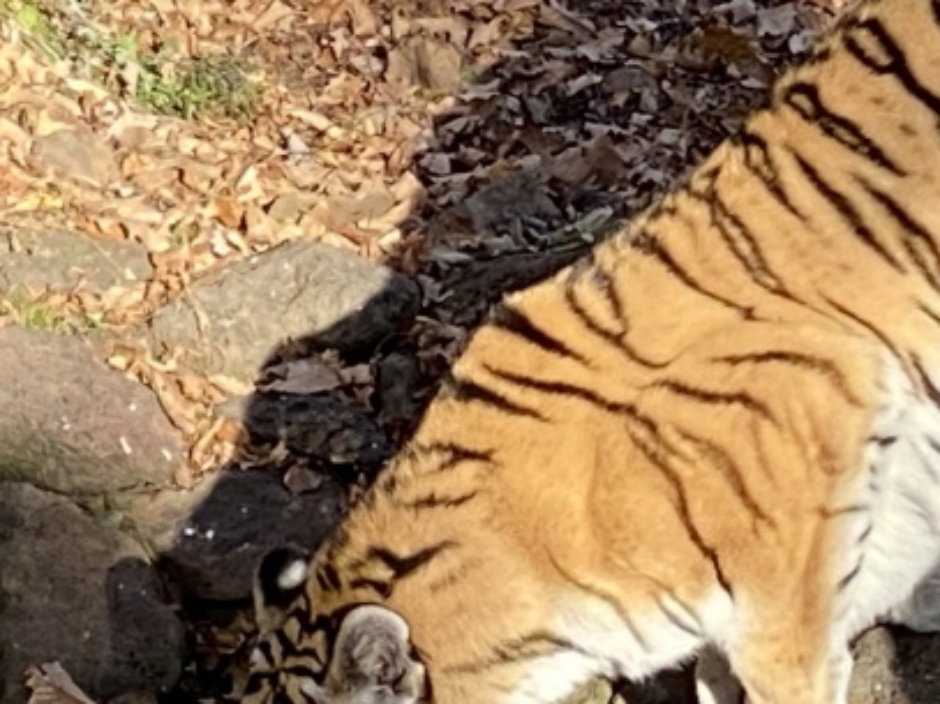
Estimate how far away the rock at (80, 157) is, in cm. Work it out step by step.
Edge pixels: (32, 148), (118, 168)
True span ≈ 26.6 cm
Span in pixels = sqrt((118 - 32)^2 + (168 - 148)^2) = 88 px
Focal length ≈ 2790 px
Depth = focal length * true span / span in pixels = 2790 * 26.6 / 88 = 843.3 cm
